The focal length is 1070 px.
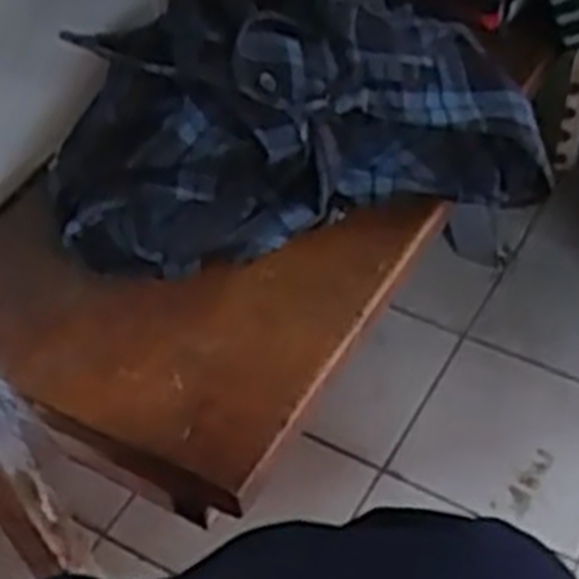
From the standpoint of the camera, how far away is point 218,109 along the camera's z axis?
659mm

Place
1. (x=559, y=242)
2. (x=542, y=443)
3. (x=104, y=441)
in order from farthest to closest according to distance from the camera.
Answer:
(x=559, y=242) → (x=542, y=443) → (x=104, y=441)

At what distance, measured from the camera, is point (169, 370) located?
658 mm

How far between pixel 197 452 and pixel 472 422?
0.597 meters

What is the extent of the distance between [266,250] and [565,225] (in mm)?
659

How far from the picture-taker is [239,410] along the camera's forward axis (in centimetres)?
63.1

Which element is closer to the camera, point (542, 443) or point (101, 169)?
point (101, 169)

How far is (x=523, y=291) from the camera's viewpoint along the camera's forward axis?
125.3 cm

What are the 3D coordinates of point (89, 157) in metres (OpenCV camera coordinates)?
(-0.128, -0.085, 0.680)

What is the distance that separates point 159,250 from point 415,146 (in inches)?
7.41

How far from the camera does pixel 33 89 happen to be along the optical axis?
116.0cm

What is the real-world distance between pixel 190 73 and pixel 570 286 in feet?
2.309

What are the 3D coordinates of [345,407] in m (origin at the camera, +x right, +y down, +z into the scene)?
(0.060, 0.127, 1.159)

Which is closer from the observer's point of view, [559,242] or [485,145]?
[485,145]

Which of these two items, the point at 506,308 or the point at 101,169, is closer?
the point at 101,169

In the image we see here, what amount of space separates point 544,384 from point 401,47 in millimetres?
577

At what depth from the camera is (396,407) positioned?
116.0 cm

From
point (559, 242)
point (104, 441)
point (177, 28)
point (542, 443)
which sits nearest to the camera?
point (104, 441)

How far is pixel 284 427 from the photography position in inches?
24.40

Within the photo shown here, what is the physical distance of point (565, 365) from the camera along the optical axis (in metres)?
1.185

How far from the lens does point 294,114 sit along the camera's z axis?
0.647 meters

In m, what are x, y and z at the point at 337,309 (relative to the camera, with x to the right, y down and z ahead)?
(0.030, 0.012, 0.666)

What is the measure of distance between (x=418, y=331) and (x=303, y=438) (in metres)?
0.202
